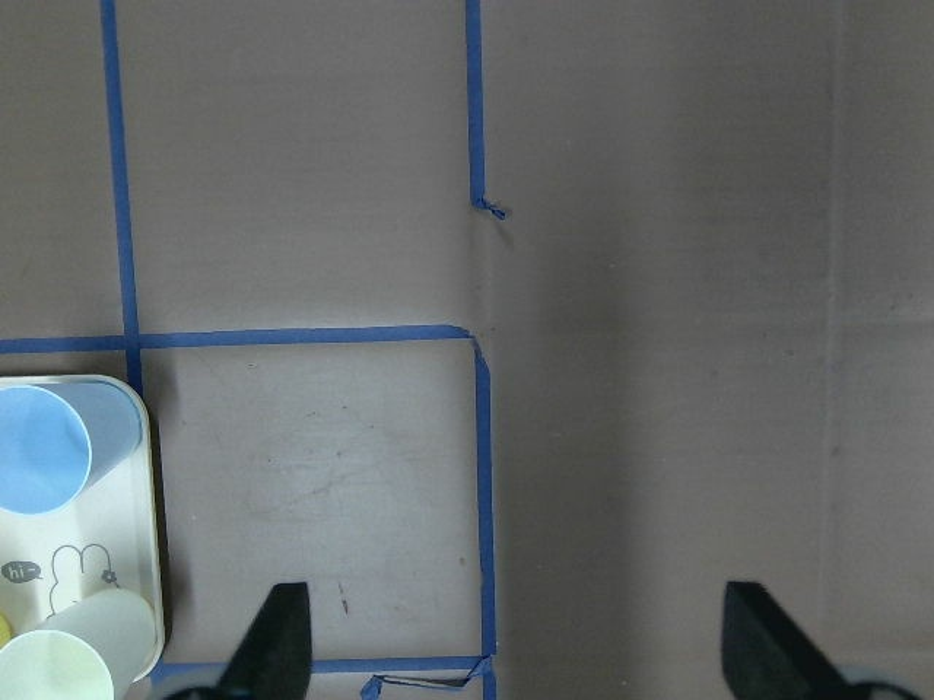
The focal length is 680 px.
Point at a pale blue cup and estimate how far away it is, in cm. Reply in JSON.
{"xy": [66, 433], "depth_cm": 46.5}
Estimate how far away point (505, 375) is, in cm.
46.8
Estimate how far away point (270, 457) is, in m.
0.474
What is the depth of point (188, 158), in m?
0.453
